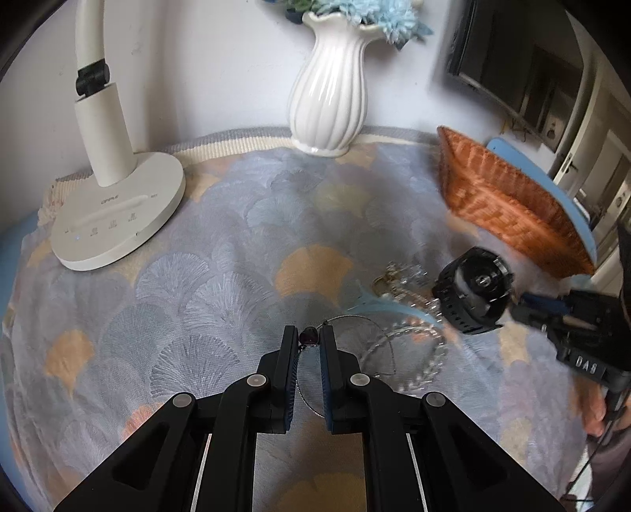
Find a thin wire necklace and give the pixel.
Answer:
(347, 347)

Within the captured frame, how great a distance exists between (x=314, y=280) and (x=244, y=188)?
11.6 centimetres

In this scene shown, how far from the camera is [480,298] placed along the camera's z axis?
6.58 inches

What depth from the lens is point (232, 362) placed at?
4.83 inches

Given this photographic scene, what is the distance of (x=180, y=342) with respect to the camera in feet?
0.404

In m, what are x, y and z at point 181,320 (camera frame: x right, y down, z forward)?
(-0.079, 0.031, 0.132)

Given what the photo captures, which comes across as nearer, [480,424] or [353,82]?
[480,424]

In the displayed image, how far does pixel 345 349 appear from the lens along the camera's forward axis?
13.7 cm

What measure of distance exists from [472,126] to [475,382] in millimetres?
622

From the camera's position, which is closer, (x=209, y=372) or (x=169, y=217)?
(x=209, y=372)

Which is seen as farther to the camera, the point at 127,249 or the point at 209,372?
the point at 127,249

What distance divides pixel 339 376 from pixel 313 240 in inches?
4.75

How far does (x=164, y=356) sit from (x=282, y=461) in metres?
0.087

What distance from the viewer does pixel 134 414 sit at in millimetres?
91

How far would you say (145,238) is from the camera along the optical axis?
156mm

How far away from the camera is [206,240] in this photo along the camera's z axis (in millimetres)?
171

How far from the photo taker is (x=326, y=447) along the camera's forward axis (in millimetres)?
101

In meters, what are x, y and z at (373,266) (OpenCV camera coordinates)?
(0.048, -0.002, 0.179)
